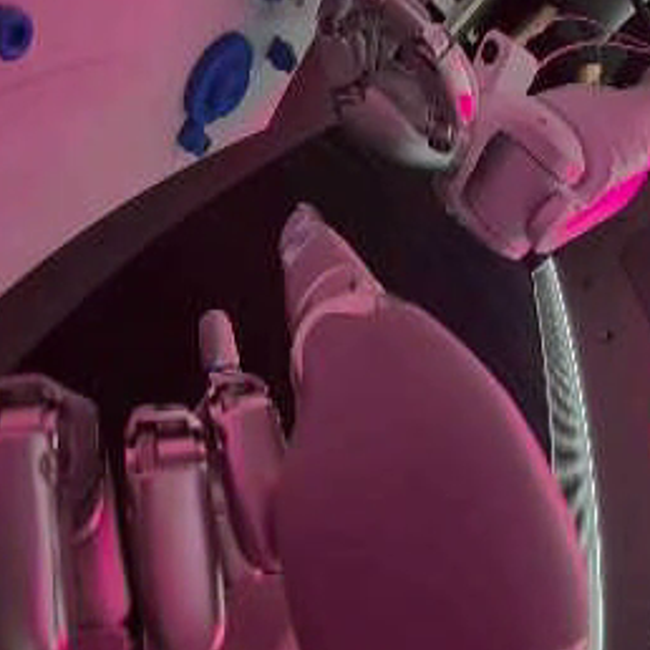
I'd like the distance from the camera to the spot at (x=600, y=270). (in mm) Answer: 1715
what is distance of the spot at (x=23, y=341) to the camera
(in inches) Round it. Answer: 8
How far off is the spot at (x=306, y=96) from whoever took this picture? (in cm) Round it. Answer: 45
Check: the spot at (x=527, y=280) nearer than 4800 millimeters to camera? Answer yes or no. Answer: yes
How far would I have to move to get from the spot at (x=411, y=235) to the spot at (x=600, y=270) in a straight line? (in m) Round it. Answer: 1.35
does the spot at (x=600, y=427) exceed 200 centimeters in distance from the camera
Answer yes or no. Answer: no
